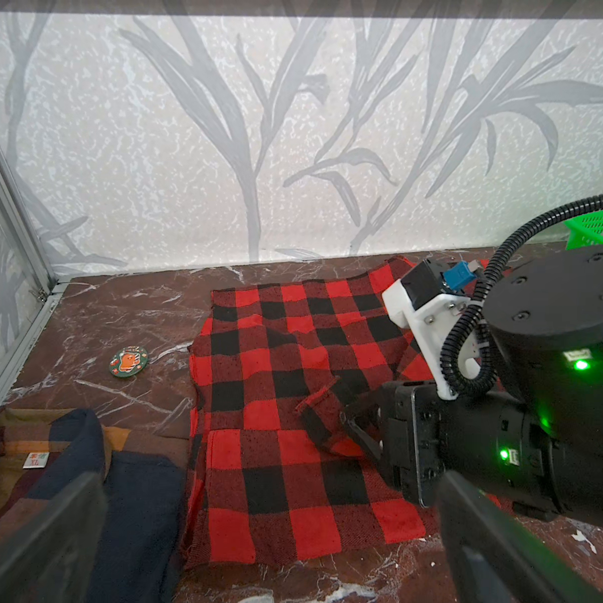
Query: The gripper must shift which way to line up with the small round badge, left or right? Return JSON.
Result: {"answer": "left"}
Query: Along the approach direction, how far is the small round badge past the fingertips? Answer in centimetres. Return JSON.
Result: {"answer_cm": 31}
